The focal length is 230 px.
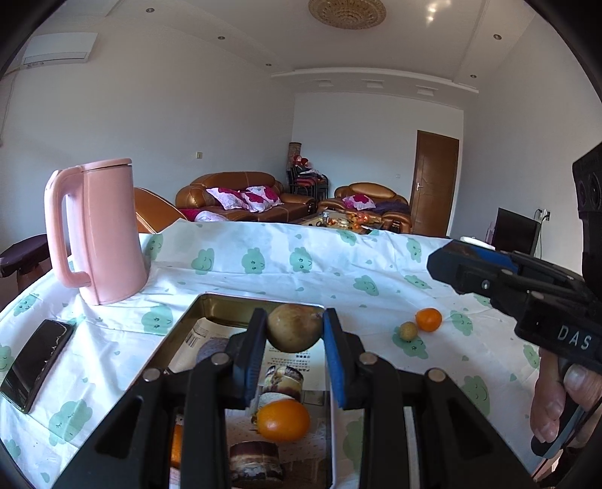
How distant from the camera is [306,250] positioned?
1.527 ft

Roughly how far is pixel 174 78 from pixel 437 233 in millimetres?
4976

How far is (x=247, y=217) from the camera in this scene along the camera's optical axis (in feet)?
7.66

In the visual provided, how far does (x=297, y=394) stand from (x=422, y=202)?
15.091ft

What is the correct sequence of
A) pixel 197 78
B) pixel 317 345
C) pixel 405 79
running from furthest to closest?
pixel 405 79
pixel 197 78
pixel 317 345

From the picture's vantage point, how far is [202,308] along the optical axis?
25.8cm

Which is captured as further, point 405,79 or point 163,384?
point 405,79

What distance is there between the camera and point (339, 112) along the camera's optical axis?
13.076ft

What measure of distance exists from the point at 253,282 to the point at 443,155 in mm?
4656

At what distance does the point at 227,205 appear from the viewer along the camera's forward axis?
237.5cm

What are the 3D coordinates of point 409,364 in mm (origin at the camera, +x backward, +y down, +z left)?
(-222, 124, -133)

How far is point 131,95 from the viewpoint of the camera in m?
1.46

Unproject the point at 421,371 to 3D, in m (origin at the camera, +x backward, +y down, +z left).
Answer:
(-0.209, 0.130, -0.144)

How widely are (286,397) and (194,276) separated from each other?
0.28 metres

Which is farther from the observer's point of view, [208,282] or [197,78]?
[197,78]

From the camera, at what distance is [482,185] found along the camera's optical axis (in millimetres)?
2464

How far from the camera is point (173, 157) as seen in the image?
2257 mm

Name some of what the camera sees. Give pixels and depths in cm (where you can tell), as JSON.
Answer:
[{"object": "tin tray", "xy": [211, 301], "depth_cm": 26.2}, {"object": "small yellow-green fruit", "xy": [408, 331], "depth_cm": 25.6}, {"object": "dark purple fruit", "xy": [212, 350]}, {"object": "orange", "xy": [282, 420], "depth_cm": 13.3}, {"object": "tan-green round fruit", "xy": [294, 328], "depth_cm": 10.3}]
